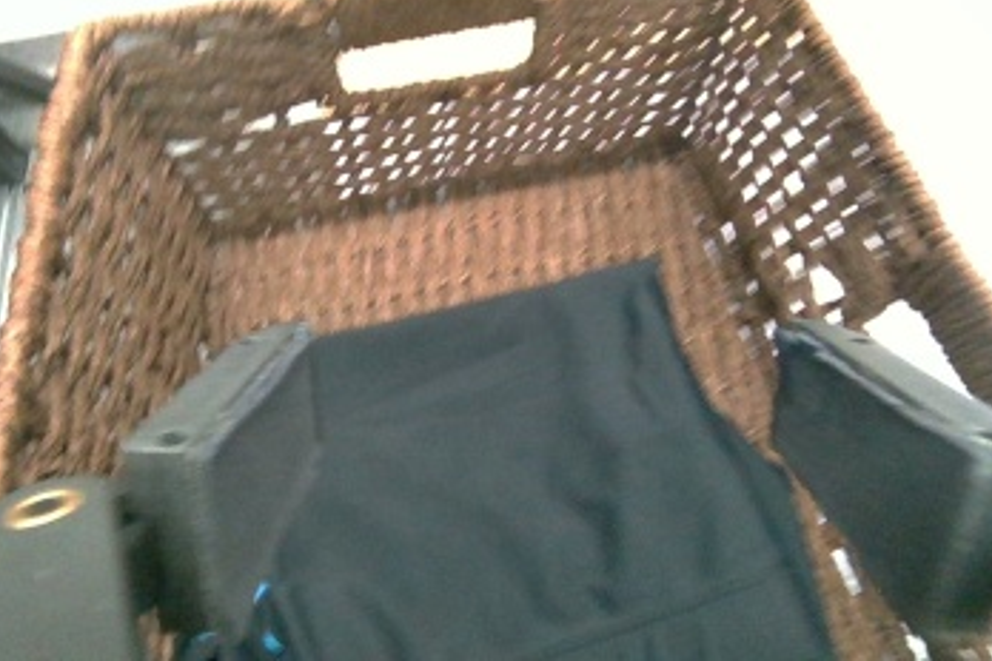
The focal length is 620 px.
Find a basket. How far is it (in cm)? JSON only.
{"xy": [677, 141], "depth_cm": 32.5}
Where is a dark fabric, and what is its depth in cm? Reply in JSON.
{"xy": [545, 514], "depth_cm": 24.2}
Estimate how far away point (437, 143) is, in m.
0.298
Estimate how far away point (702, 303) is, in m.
0.288
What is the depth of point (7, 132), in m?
1.085
